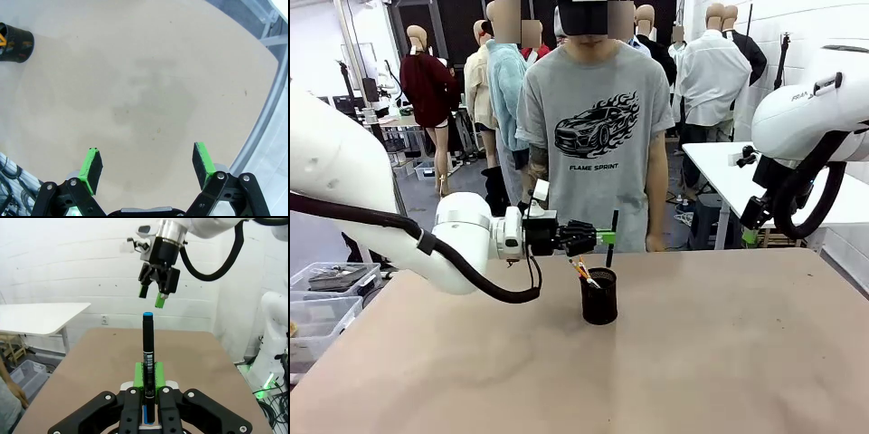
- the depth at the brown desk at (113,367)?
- about 48 centimeters
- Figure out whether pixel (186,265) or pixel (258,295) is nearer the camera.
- pixel (186,265)
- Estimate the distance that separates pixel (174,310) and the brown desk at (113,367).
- about 125 centimeters
